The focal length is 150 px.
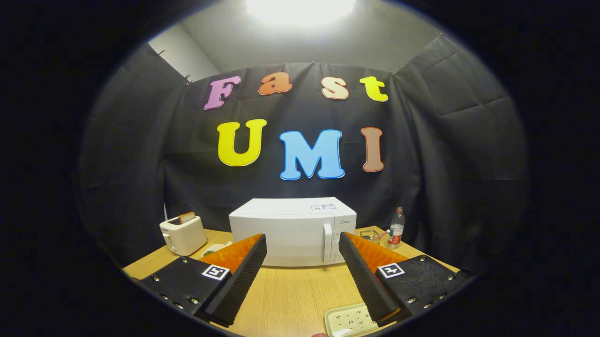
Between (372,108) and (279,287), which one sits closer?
(279,287)

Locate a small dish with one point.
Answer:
(215, 248)

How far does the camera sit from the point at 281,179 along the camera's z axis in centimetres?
83.2

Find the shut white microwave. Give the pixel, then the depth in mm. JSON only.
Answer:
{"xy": [293, 231], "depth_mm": 436}

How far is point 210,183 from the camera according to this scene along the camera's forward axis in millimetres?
809

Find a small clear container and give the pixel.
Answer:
(371,235)

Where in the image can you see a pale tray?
[349, 320]

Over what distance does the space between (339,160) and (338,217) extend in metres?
0.466

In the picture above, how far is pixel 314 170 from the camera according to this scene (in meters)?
0.831

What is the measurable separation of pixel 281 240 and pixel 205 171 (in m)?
0.708

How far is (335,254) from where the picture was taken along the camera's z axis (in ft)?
1.456

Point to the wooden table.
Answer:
(295,290)

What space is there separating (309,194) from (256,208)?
37.4 cm

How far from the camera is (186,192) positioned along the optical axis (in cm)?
79.1

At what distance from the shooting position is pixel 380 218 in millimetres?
827

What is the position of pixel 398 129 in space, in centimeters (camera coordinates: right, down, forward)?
(60.9, -33.6, 82.2)

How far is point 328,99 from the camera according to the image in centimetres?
85.1

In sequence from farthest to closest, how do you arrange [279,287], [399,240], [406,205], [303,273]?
[406,205] > [399,240] > [303,273] > [279,287]

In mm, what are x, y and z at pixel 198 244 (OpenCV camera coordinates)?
(-499, 378, 525)

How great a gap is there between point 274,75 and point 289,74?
0.110 meters

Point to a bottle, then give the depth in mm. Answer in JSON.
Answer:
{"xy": [395, 228], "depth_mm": 501}

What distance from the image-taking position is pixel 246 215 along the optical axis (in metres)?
0.441

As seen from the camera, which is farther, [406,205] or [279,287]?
[406,205]
